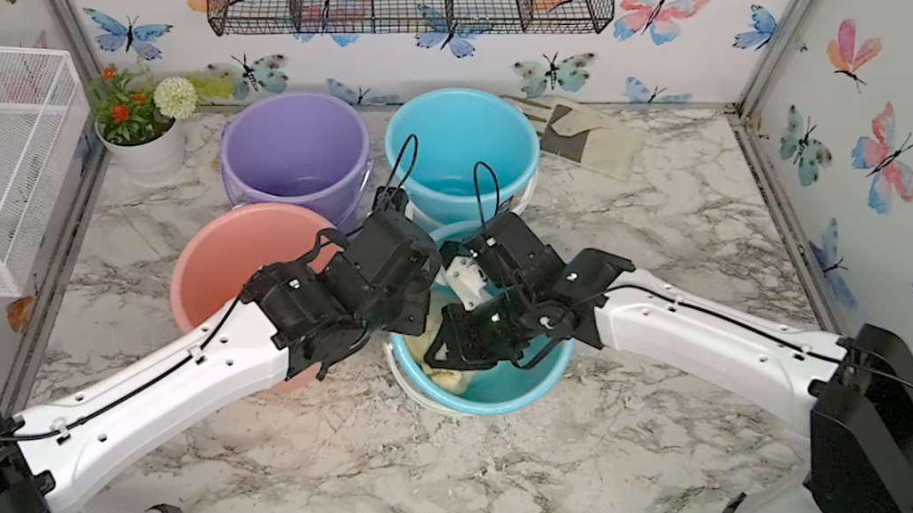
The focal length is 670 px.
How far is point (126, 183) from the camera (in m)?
1.13
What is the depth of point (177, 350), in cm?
48.3
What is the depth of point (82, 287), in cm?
100.4
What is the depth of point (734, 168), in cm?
115.2
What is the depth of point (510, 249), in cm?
65.6
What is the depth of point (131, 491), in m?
0.82
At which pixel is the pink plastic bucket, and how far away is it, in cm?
(208, 256), 83.7 cm
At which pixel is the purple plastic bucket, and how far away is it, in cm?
(304, 143), 95.2 cm
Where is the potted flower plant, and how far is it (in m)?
(141, 125), 1.021 m
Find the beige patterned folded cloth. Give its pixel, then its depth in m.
(573, 132), 1.198 m
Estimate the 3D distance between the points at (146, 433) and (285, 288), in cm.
14.3
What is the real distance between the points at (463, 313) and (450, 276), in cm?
5.7
